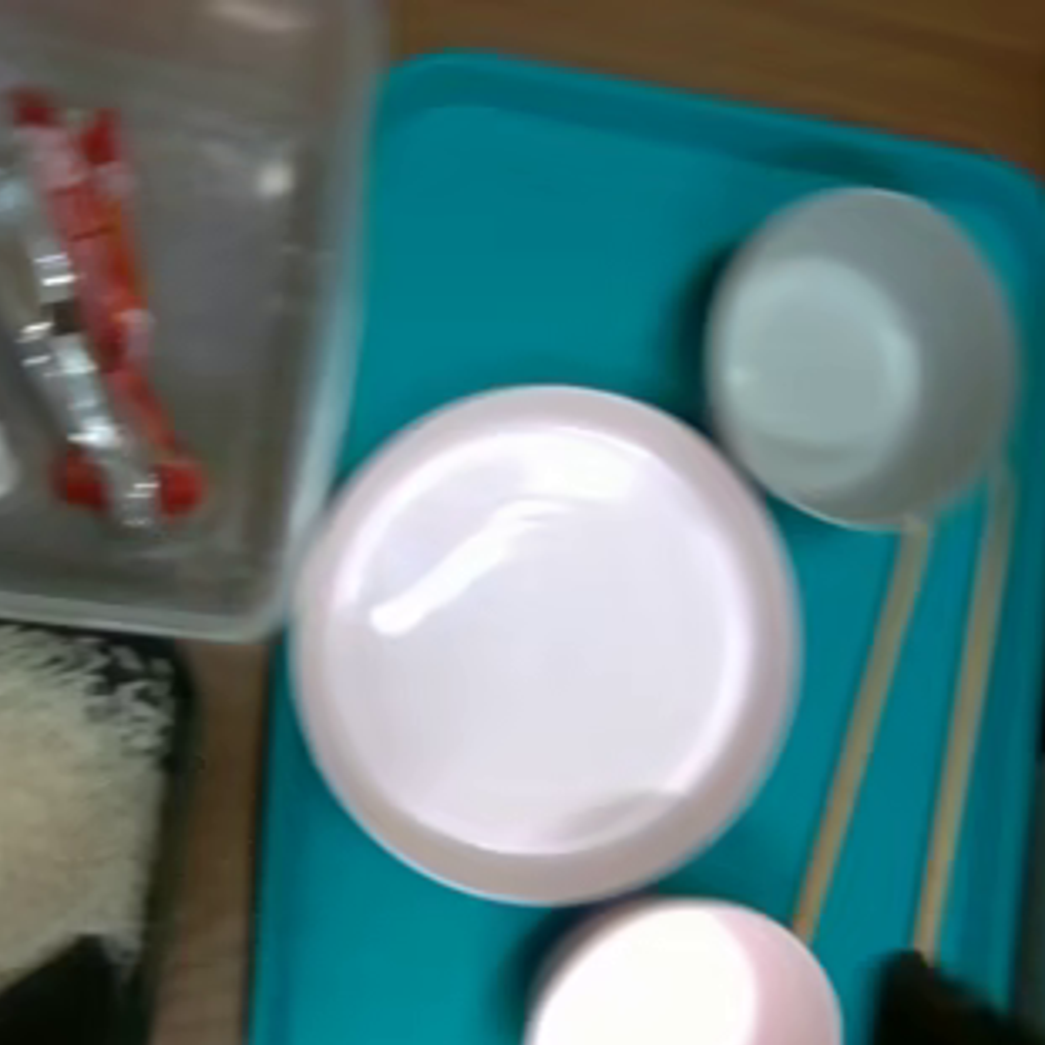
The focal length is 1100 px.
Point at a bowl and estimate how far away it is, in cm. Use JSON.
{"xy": [858, 320], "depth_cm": 42.9}
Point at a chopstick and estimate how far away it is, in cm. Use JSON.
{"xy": [882, 670], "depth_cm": 44.3}
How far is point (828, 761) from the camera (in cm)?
44.1
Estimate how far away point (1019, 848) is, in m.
0.449
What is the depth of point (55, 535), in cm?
36.8
